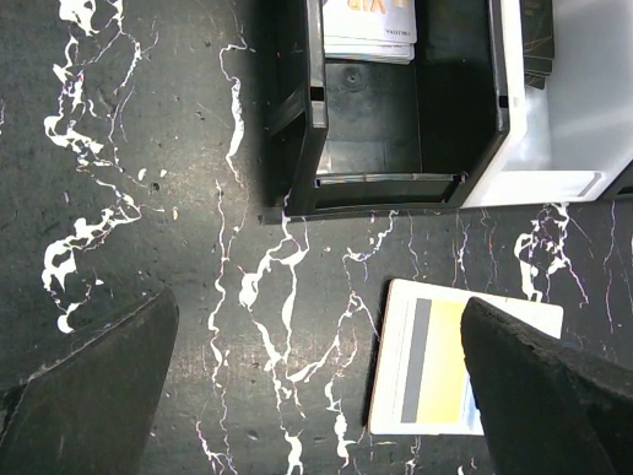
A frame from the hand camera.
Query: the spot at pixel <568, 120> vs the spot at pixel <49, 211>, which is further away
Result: spot at pixel <568, 120>
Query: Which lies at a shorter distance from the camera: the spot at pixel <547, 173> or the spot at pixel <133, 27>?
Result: spot at pixel <133, 27>
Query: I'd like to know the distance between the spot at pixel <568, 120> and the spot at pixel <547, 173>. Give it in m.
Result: 0.069
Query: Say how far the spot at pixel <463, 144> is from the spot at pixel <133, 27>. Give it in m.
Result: 0.205
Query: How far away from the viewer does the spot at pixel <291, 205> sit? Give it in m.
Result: 0.281
